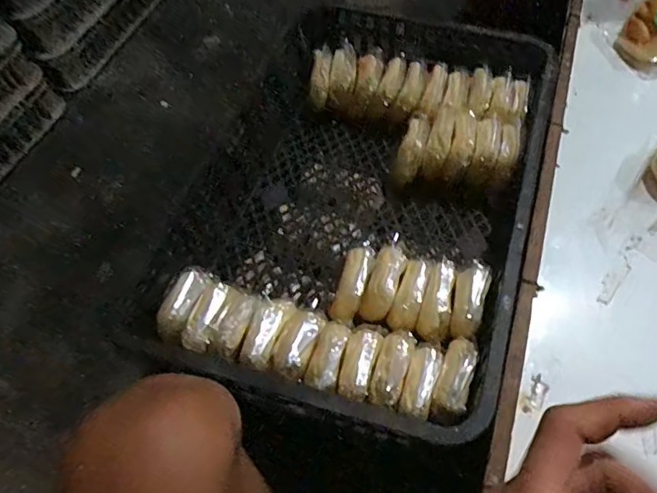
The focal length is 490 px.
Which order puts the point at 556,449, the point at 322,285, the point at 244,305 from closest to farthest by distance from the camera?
the point at 556,449, the point at 244,305, the point at 322,285

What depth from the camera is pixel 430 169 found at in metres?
0.705

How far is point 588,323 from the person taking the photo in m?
0.493

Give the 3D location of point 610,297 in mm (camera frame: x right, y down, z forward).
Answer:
(305, 56, 500)

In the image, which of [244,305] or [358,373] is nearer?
[358,373]

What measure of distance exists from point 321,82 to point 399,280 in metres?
0.396

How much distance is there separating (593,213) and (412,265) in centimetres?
22.3

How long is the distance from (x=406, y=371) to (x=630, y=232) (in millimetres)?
304

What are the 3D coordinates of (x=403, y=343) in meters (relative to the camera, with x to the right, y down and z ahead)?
(0.083, 0.107, 0.537)

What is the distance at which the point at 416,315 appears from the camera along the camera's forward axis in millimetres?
571

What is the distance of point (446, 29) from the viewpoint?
2.643 ft

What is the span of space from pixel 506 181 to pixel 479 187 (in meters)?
0.039

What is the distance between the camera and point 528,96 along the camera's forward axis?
72.7cm

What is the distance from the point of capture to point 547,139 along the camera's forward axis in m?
0.613

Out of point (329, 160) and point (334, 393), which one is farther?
point (329, 160)

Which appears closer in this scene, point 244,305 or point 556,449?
point 556,449

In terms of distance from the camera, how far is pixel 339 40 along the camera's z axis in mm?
820

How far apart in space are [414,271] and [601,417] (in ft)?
1.354

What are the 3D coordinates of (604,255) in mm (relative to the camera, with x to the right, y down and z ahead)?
(310, 10, 523)

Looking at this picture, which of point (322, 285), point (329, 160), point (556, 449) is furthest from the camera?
point (329, 160)

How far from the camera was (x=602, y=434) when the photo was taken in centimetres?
18.0

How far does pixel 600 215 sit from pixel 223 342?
459 millimetres

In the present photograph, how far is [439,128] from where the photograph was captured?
69.3cm
